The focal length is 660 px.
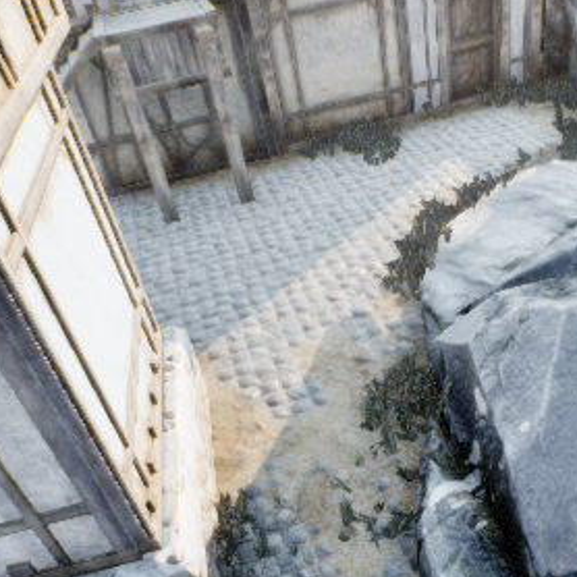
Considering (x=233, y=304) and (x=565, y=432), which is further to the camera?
(x=233, y=304)

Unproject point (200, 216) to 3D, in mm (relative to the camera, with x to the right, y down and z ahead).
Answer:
(-1503, -1167, 12418)

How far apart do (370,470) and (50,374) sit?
3566 millimetres

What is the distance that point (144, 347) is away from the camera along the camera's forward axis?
262 inches

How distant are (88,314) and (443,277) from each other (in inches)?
192

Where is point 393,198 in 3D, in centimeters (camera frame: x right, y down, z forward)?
(185, -146, 1160)

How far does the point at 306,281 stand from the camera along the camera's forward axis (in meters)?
9.86

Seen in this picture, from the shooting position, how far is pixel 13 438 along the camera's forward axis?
4.28 meters

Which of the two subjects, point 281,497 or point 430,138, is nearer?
point 281,497

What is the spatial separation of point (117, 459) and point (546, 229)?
661cm

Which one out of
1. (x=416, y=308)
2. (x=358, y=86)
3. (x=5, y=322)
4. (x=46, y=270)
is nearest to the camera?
(x=5, y=322)

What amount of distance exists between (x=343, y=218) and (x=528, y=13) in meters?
6.43

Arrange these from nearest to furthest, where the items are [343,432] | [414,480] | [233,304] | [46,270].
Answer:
[46,270] → [414,480] → [343,432] → [233,304]

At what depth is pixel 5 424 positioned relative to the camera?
13.8 feet

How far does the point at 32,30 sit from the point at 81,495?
3.23m

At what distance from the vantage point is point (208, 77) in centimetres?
1141

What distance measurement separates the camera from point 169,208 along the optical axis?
12.3 meters

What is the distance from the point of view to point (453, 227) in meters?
9.89

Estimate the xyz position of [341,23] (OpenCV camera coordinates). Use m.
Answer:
(1.09, -4.83, 13.34)

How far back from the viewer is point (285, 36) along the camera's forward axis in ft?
43.5

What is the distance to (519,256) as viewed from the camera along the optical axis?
830cm

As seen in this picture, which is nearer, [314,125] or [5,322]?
[5,322]

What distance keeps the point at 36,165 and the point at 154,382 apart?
2443 millimetres
